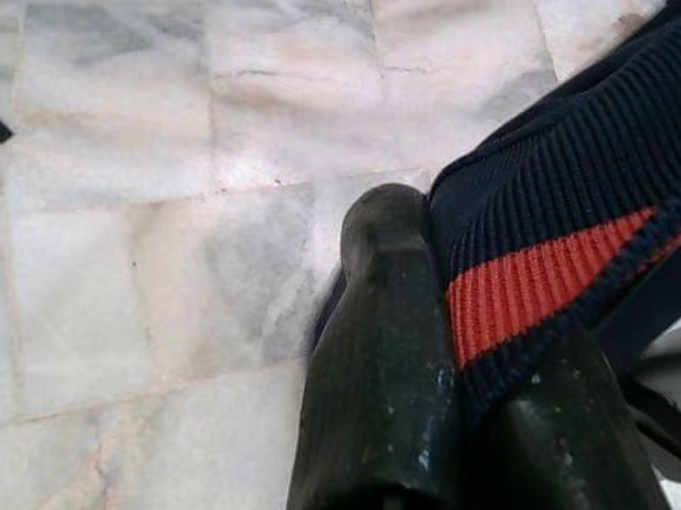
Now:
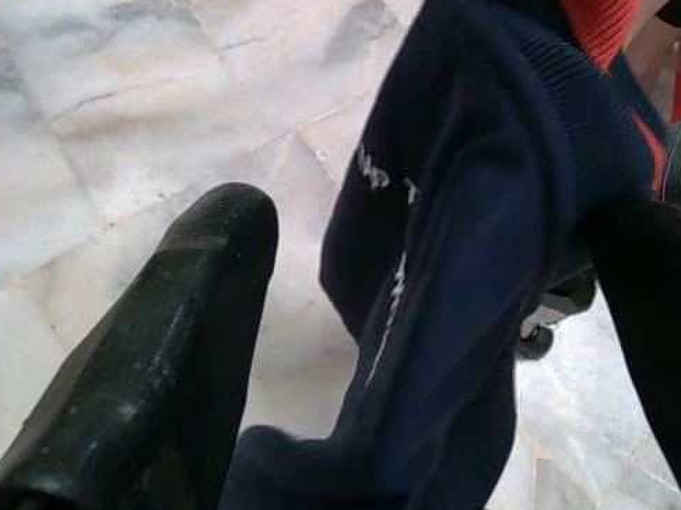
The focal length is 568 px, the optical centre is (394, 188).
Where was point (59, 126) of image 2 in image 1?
[216, 85]
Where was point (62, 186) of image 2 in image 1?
[196, 139]
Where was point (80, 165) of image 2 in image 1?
[219, 126]
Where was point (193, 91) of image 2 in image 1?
[345, 97]
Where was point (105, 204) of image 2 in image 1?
[225, 170]
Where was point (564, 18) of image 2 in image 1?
moved
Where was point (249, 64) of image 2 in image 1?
[405, 91]
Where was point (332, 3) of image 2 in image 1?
[505, 62]
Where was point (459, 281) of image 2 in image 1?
moved
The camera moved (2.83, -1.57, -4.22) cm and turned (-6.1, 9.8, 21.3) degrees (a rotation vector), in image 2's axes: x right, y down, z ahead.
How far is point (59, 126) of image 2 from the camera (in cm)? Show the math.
In image 1: (216, 85)
Lens distortion: small
With the camera's turn undone = (216, 85) rotated by (6.1, -9.8, -21.3) degrees = (59, 111)
Shift in y = 111 − 126 = -15 px
Pixels from centre = 111 − 188 = -77 px
Depth = (focal length × move down − pixels from centre × move ahead) ÷ shift = (568 × (-1.57) − (-77) × (-4.22)) ÷ (-15) = (-891.76 − 324.94) ÷ (-15) = -1216.7 ÷ (-15) = 81.1 cm
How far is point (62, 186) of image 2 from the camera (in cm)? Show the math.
In image 1: (196, 139)
Lens distortion: small
With the camera's turn undone = (196, 139) rotated by (6.1, -9.8, -21.3) degrees = (62, 174)
Shift in y = 174 − 186 = -12 px
Pixels from centre = 174 − 188 = -14 px
Depth = (focal length × move down − pixels from centre × move ahead) ÷ shift = (568 × (-1.57) − (-14) × (-4.22)) ÷ (-12) = (-891.76 − 59.08) ÷ (-12) = -950.84 ÷ (-12) = 79.2 cm
